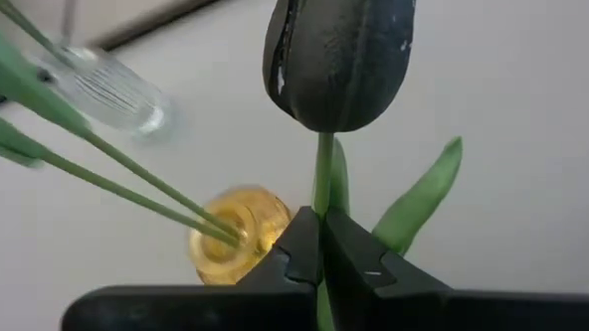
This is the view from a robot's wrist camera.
Q1. In this image, which is closer: the spot at (71, 93) or the black tulip at (339, 52)?
[a] the spot at (71, 93)
[b] the black tulip at (339, 52)
A1. b

Q2. checking depth order, the spot at (42, 227) or the spot at (97, 97) nearer the camera?
[a] the spot at (97, 97)
[b] the spot at (42, 227)
A2. a

Q3. Could you check which is nearer to the camera, the spot at (96, 116) or the spot at (495, 149)?
[a] the spot at (495, 149)
[b] the spot at (96, 116)
A3. a

Q4. Estimate how far the black tulip at (339, 52) lies from the spot at (529, 11) in the physical scene.
[a] 0.503 metres
[b] 0.275 metres
[c] 0.919 metres
A4. b

Q5. Give me the range from the camera to the spot at (529, 11).
[a] 0.028 metres
[b] 0.059 metres
[c] 0.123 metres
[d] 0.260 metres
A5. d

